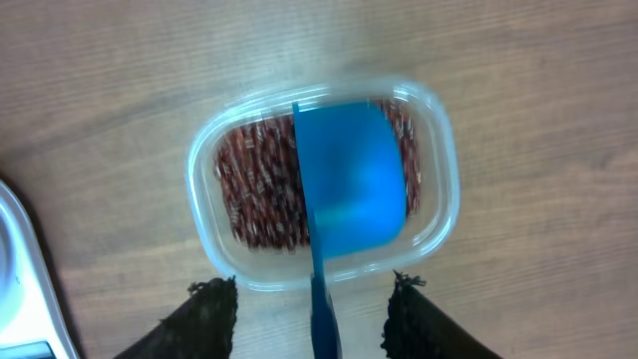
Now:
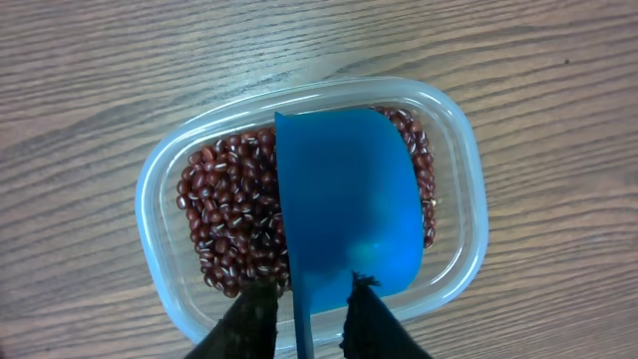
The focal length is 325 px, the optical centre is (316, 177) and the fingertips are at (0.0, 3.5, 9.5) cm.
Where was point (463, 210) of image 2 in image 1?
[441, 189]
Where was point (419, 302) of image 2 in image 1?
[403, 255]
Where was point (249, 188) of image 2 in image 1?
[271, 163]
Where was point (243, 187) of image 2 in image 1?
[266, 162]
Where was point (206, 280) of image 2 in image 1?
[235, 235]
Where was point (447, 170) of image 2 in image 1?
[429, 154]
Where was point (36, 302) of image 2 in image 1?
[92, 252]
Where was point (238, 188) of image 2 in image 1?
[263, 163]
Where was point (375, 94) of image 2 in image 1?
[371, 90]
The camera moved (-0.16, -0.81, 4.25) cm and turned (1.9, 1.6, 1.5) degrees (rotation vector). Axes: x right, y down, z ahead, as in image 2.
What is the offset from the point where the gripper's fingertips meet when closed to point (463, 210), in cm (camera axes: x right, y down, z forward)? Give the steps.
In image 1: (441, 189)
Lens distortion: small
Corrected for the turn = (441, 189) rotated by (-1.9, -1.6, -1.5) degrees = (431, 196)
Shift in x = 431 − 463 = -32 px
Pixels from centre = 431 − 316 = 115 px
Depth = (focal length × move right − pixels from centre × move ahead) / shift = (325 × (-0.16) − 115 × 4.25) / (-32) = (-52 − 488.75) / (-32) = -540.75 / (-32) = 16.9 cm
Right of the camera = (x − centre x) × depth / focal length = (463 − 316) × 16.9 / 325 = 7.6 cm
Down from the camera = (y − centre y) × depth / focal length = (210 − 177) × 16.9 / 325 = 1.7 cm
Offset = (right, down, depth) − fingertips = (7.6, 1.7, 16.9) − (0.0, 3.5, 9.5) = (7.6, -1.8, 7.4) cm
Would the fingertips close on that exact spot? no
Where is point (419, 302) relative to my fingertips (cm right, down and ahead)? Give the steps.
In image 1: (403, 255)
Lens distortion: small
Corrected for the turn = (403, 255) rotated by (-1.9, -1.6, -1.5) degrees = (396, 264)
Shift in y = 264 − 302 = -38 px
Pixels from centre = 264 − 177 = 87 px
Depth = (focal length × move down − pixels from centre × move ahead) / shift = (325 × (-0.81) − 87 × 4.25) / (-38) = (-263.25 − 369.75) / (-38) = -633 / (-38) = 16.7 cm
Right of the camera = (x − centre x) × depth / focal length = (419 − 316) × 16.7 / 325 = 5.3 cm
Down from the camera = (y − centre y) × depth / focal length = (302 − 177) × 16.7 / 325 = 6.4 cm
Offset = (right, down, depth) − fingertips = (5.3, 6.4, 16.7) − (0.0, 3.5, 9.5) = (5.3, 2.9, 7.2) cm
Would the fingertips close on that exact spot? no
